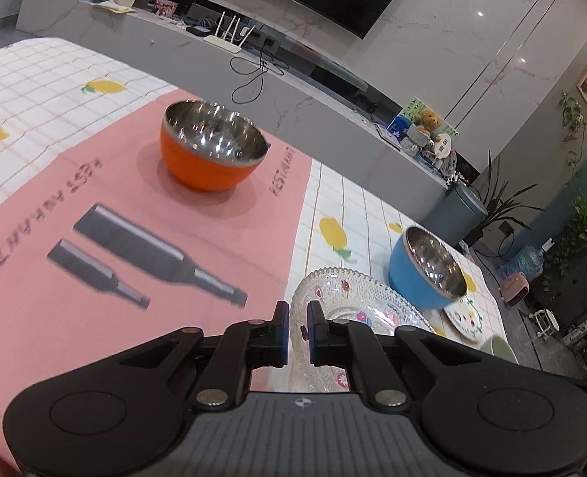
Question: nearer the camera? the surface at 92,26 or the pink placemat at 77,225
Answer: the pink placemat at 77,225

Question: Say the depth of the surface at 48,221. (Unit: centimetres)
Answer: roughly 21.1 cm

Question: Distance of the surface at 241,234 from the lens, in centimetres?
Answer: roughly 33.5 cm

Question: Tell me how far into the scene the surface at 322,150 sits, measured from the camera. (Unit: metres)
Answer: roughly 1.553 m

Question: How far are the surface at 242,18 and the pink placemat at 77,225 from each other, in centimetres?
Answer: roughly 161.8 cm

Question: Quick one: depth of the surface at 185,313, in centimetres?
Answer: roughly 23.7 cm

